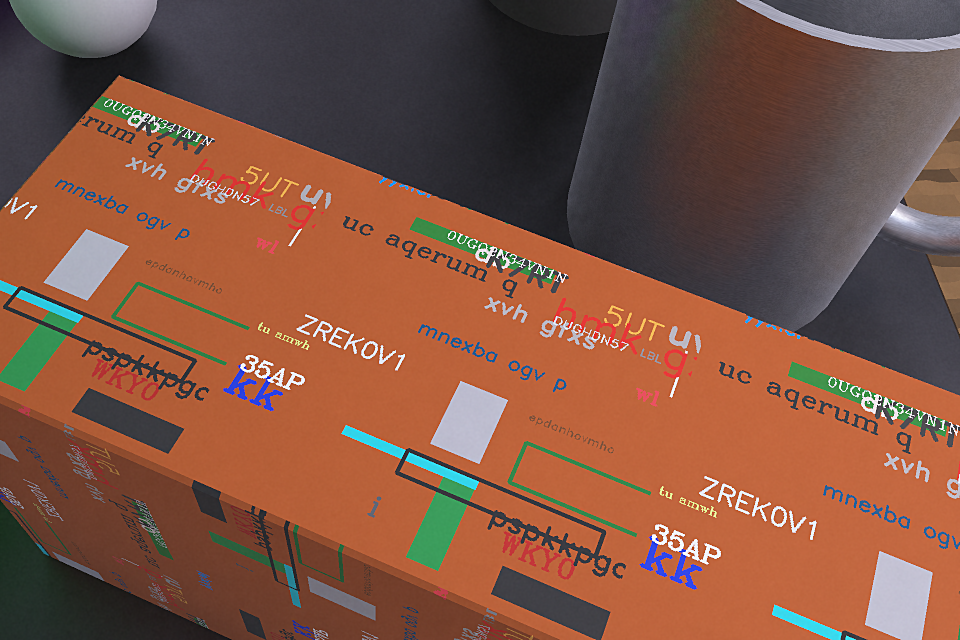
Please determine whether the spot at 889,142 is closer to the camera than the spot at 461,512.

no

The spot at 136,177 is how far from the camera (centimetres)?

roughly 16.3 centimeters

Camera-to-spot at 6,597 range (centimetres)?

roughly 21.2 centimeters

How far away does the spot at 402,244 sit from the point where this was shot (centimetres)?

roughly 16.1 centimeters

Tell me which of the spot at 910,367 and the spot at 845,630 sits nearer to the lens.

the spot at 845,630

